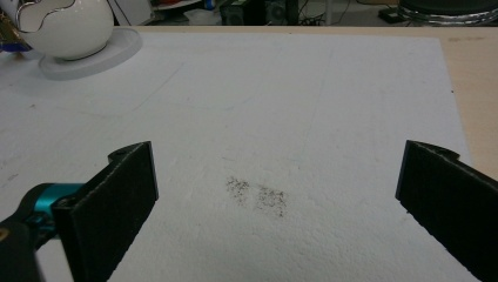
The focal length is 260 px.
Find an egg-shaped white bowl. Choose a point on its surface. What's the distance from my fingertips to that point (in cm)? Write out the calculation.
Where the fingertips would meet: at (268, 155), depth: about 11.2 cm
Egg-shaped white bowl: at (72, 37), depth: about 36.8 cm
Ahead = object depth - fingertip depth = 36.8 - 11.2 = 25.6 cm
Right of the fingertips: about -26.6 cm
Down from the fingertips: about -15.7 cm
Distance = sqrt(ahead^2 + right^2 + down^2) = sqrt(25.6^2 + (-26.6)^2 + (-15.7)^2) = 40.1 cm
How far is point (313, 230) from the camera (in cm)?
17.0
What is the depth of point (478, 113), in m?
0.25
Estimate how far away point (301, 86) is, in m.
0.29
